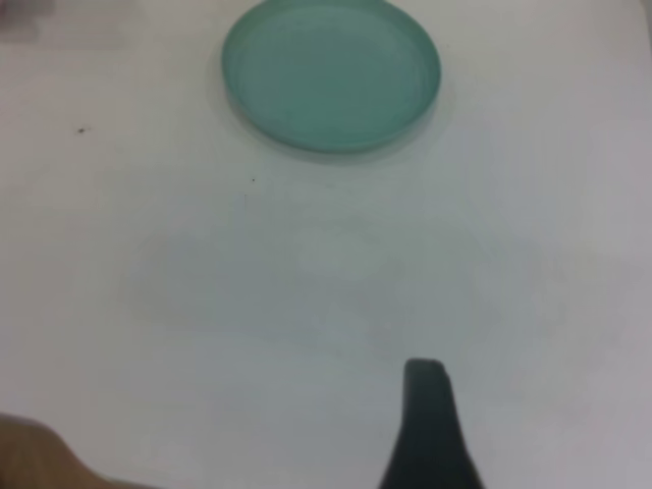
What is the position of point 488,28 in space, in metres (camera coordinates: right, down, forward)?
(0.172, -0.228, 0.640)

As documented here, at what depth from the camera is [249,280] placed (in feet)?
1.565

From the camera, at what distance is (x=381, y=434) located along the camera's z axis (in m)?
0.422

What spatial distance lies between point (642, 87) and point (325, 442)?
1.520 feet

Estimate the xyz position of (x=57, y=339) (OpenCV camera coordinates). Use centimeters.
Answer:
(-18.7, 6.4, 44.5)

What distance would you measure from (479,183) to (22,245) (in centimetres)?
37.5

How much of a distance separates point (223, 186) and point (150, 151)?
0.074 meters

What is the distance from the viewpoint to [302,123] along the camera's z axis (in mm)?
556

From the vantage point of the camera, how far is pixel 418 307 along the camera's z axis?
1.552 ft

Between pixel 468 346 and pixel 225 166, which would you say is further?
pixel 225 166

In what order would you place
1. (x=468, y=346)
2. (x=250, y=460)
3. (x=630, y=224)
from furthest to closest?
(x=630, y=224) → (x=468, y=346) → (x=250, y=460)

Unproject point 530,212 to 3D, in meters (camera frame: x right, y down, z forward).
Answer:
(0.176, -0.031, 0.524)

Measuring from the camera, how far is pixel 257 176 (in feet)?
1.732

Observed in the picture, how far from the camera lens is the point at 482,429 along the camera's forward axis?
428 millimetres

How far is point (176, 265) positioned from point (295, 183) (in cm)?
12.2

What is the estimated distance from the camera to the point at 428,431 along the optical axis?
0.319 feet

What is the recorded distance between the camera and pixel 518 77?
1.985 feet

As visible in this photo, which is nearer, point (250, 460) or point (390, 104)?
point (250, 460)

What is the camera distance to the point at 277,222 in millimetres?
506

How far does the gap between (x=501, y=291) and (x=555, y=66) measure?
0.876 feet

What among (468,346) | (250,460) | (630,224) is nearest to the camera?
(250,460)

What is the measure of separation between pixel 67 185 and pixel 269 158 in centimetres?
16.7
